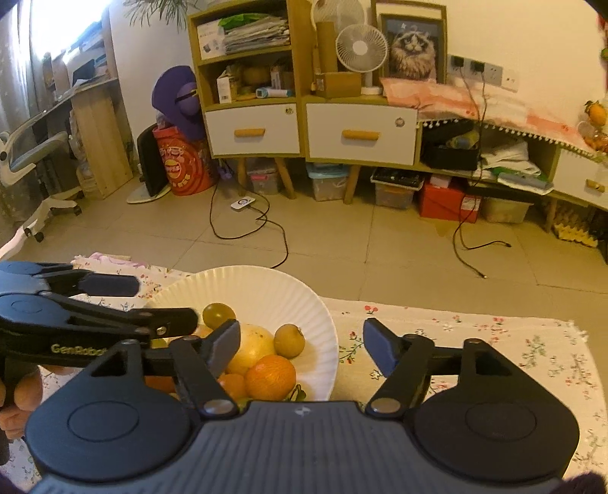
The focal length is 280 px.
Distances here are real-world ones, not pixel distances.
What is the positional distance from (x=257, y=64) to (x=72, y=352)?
114.9 centimetres

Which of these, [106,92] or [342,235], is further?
[106,92]

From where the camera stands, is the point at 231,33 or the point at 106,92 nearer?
the point at 231,33

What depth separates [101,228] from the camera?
113.6 cm

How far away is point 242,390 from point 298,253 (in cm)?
69.3

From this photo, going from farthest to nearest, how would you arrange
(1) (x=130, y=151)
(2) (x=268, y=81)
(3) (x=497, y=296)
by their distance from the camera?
(1) (x=130, y=151), (2) (x=268, y=81), (3) (x=497, y=296)

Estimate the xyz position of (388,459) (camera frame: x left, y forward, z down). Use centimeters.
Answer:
(-1.6, 4.0, 3.6)

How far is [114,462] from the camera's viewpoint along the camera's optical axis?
0.105 feet

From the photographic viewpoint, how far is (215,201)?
115.2 centimetres

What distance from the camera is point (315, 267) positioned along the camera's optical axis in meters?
0.817

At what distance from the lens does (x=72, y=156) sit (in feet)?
4.073

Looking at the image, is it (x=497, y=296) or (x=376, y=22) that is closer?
(x=497, y=296)

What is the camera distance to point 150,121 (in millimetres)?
1303

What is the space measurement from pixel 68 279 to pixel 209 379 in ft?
0.538

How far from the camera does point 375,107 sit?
2.504 feet

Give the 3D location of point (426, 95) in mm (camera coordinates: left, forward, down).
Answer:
(-387, 711, -508)

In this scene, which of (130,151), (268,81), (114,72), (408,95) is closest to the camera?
(408,95)

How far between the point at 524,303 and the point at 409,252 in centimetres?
40.4

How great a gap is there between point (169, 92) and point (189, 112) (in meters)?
0.132

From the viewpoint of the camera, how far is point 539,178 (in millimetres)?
676

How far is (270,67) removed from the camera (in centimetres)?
90.4

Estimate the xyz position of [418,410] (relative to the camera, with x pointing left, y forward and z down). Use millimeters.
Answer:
(-26, 52, 34)

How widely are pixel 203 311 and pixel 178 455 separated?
0.745ft
